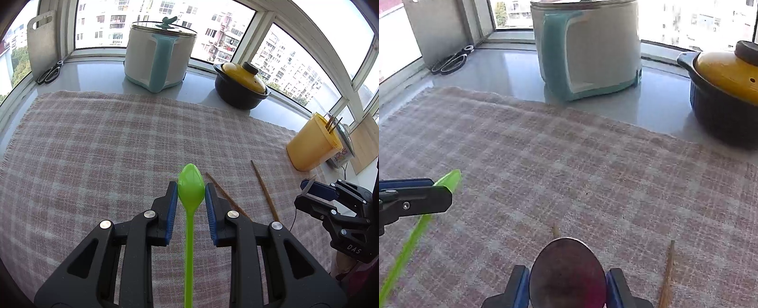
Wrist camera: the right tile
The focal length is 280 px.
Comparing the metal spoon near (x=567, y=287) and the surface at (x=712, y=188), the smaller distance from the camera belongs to the metal spoon near (x=567, y=287).
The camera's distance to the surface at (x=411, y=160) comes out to 36 centimetres.
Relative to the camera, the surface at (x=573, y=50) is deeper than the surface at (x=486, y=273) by 13 centimetres.
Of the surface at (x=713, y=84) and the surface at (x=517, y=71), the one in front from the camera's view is the surface at (x=713, y=84).
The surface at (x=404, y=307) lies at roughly 20 centimetres from the camera.
